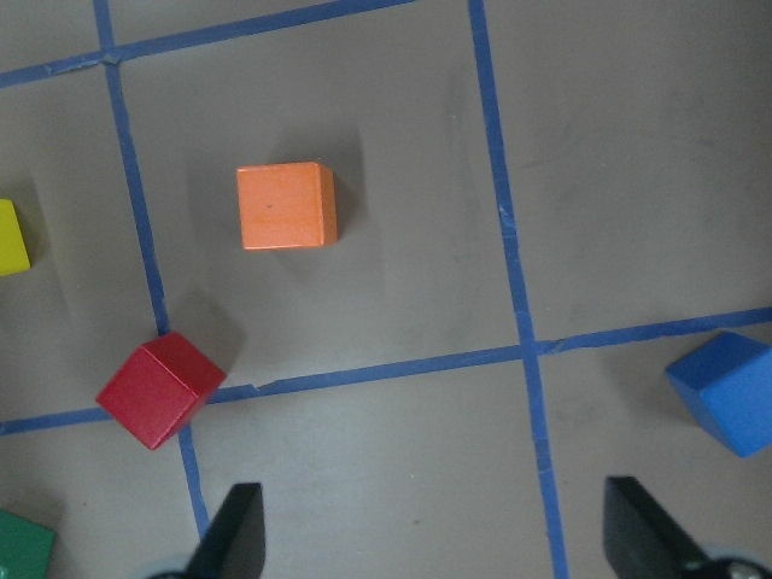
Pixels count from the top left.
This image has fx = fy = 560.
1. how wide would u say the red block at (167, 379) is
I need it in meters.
0.064 m
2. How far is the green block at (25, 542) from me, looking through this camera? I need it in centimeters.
39.5 cm
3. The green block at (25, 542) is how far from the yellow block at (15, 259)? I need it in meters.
0.201 m
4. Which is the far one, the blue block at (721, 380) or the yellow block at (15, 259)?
the yellow block
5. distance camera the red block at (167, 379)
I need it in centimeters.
34.2 cm
